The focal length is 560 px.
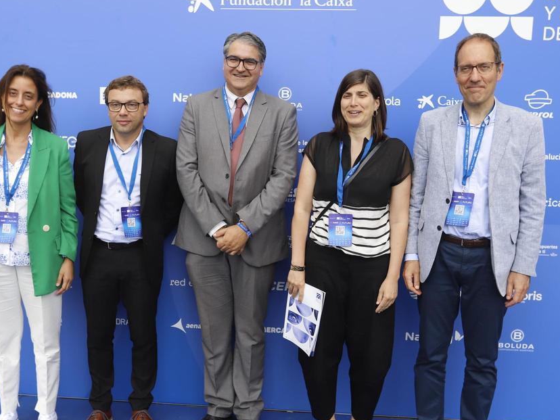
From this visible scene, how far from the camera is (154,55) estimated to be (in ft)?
9.67

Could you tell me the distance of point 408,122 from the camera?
2939 mm

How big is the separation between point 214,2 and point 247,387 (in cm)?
198

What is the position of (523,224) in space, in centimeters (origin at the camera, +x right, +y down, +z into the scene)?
(102, 6, 239)

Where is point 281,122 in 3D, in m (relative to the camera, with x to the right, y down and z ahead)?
(0.00, -0.42, 2.67)

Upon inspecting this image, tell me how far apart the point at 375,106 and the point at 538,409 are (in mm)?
1912

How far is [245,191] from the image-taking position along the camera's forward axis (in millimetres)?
2632

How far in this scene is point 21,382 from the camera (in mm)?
3161

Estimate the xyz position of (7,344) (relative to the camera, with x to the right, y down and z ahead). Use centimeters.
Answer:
(-133, 66, 263)

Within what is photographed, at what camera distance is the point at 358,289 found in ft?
8.06

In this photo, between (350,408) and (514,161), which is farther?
(350,408)

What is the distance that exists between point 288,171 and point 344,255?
1.62ft

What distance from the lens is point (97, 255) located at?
8.71ft

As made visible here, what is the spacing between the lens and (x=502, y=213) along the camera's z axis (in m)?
2.35

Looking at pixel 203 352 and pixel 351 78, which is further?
pixel 203 352

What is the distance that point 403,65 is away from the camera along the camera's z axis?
9.51 ft

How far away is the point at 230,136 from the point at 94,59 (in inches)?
37.0

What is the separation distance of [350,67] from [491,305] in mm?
1354

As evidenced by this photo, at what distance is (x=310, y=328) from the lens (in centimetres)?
253

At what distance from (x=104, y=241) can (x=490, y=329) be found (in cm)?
181

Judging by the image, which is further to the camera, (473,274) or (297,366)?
(297,366)
